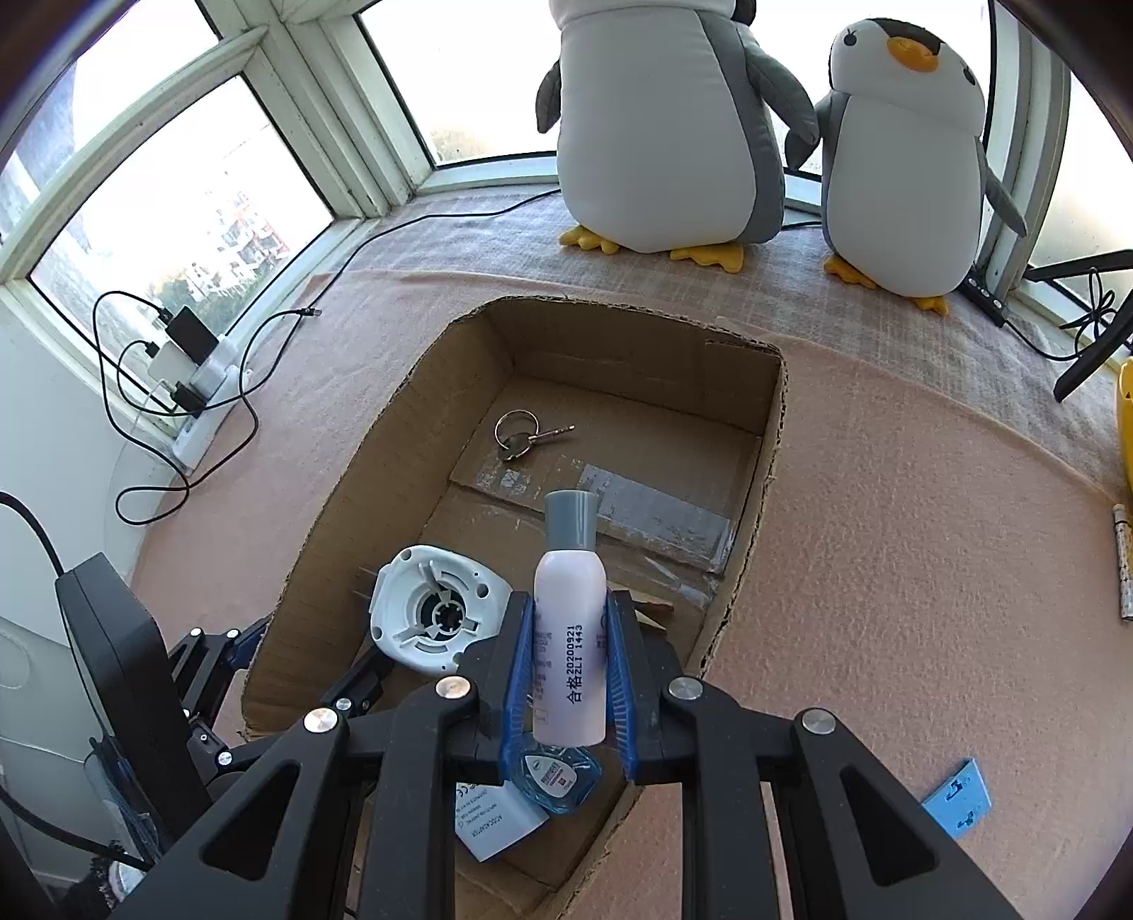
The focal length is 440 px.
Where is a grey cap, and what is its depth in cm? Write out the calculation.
Position in the image: (571, 521)
Endpoints: (545, 519), (596, 520)
Apparent size = sqrt((596 - 545)^2 + (520 - 519)^2) = 51 px
Actual size ≈ 1.5 cm
Depth = focal length * actual size / apparent size = 440 * 1.5 / 51 = 12.9 cm
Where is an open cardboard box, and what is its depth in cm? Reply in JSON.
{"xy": [772, 439], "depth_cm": 14.5}
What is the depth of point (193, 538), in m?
0.30
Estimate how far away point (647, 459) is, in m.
0.22
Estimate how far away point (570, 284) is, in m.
0.30
